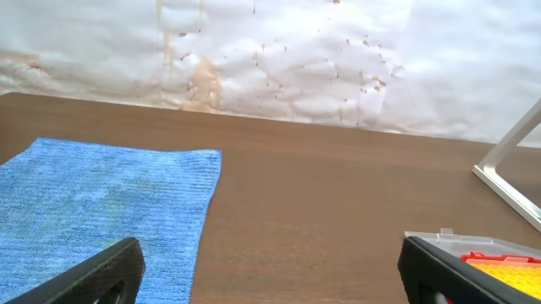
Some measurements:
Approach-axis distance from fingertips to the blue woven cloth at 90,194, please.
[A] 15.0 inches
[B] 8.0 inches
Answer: B
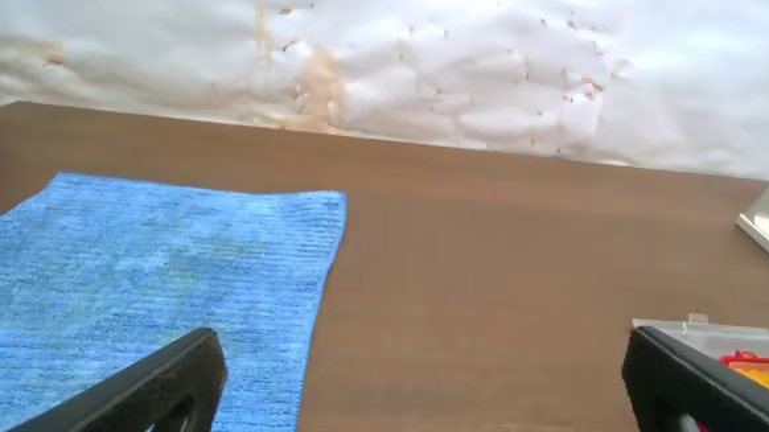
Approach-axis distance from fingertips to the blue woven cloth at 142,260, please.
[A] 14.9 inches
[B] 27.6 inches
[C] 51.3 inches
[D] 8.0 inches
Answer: D
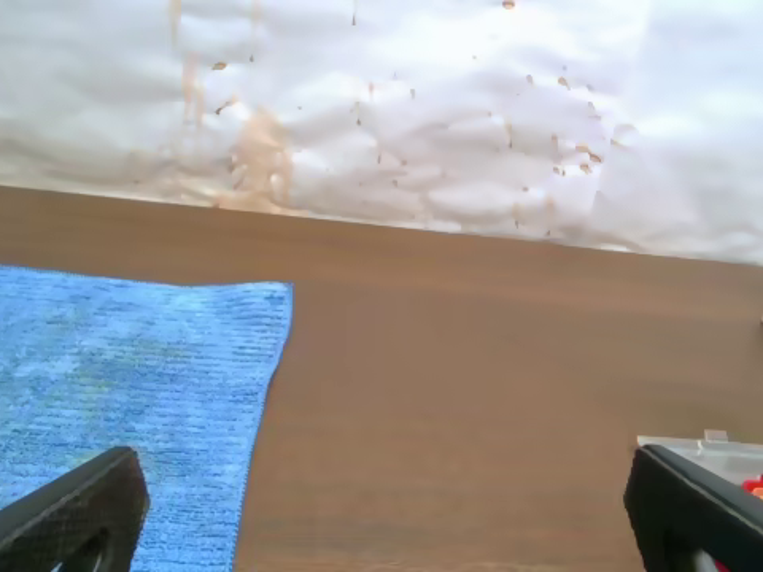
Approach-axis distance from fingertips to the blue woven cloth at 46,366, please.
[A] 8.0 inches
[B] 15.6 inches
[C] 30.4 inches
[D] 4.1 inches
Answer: A
